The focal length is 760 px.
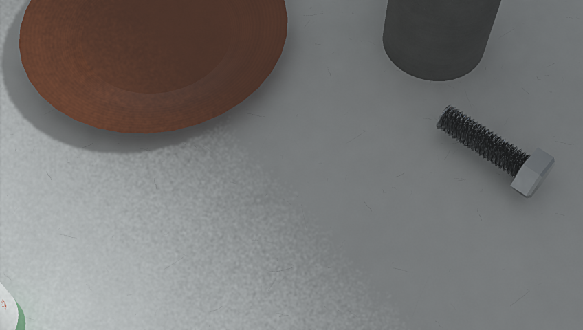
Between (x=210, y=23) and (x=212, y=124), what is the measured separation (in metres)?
0.09

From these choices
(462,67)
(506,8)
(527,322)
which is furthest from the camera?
(506,8)

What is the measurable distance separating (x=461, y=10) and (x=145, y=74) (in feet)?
0.77

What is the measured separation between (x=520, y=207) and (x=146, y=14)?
322 mm

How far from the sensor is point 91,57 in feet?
1.91

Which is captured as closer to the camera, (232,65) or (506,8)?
(232,65)

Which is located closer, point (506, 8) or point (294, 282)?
point (294, 282)

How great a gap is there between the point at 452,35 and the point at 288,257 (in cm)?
19.2

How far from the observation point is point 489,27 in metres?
0.54

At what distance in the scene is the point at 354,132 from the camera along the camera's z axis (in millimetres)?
549

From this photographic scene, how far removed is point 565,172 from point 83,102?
0.35 metres

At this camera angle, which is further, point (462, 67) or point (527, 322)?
point (462, 67)

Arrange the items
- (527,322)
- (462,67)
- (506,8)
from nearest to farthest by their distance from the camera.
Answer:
(527,322), (462,67), (506,8)

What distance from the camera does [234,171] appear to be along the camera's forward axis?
1.746ft

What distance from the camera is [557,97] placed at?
566 millimetres

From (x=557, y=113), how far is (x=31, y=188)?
38.1 cm

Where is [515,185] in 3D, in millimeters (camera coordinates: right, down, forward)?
(150, 14, 506)

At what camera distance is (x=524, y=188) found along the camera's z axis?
503mm

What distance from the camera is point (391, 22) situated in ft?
1.83

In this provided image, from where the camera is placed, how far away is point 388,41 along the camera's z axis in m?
0.57

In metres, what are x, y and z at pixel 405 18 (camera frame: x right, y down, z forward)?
(0.081, -0.104, 0.535)

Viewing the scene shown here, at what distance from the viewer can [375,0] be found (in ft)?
2.02

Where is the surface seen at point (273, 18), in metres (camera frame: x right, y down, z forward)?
(-0.014, -0.113, 0.588)
